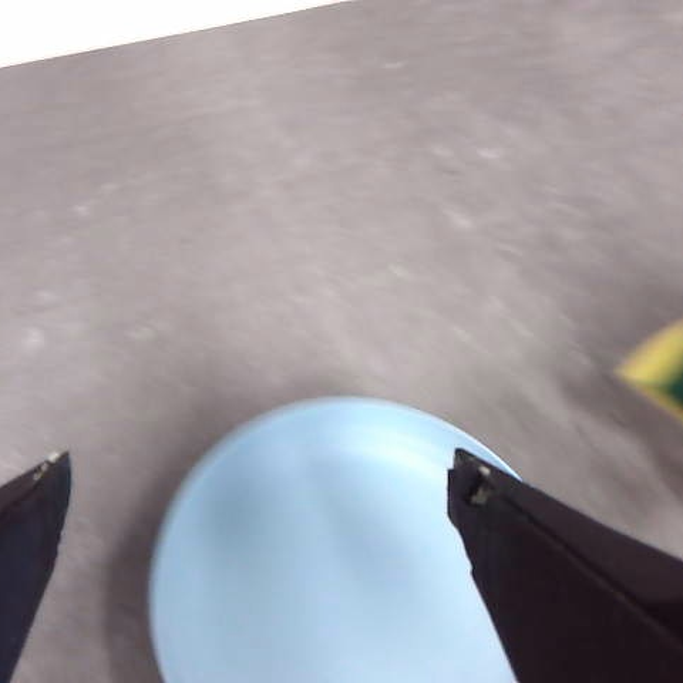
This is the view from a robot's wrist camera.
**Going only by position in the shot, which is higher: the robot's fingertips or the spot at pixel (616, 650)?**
the robot's fingertips

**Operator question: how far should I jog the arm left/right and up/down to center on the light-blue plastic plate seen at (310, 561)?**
0.026 metres to the right, then 0.148 metres down

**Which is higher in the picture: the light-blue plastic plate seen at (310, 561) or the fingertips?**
the fingertips

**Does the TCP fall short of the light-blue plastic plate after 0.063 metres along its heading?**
yes

